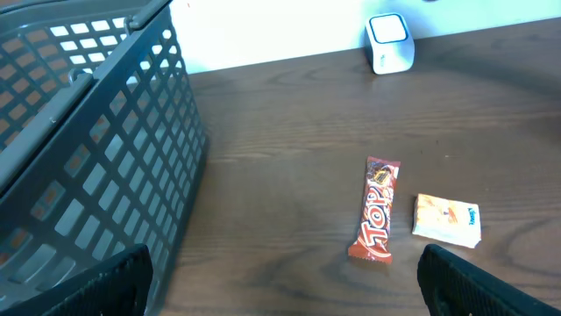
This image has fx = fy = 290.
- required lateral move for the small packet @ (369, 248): right
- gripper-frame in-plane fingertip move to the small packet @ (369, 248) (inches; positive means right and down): [4, 8]
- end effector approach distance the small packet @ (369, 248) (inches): 8
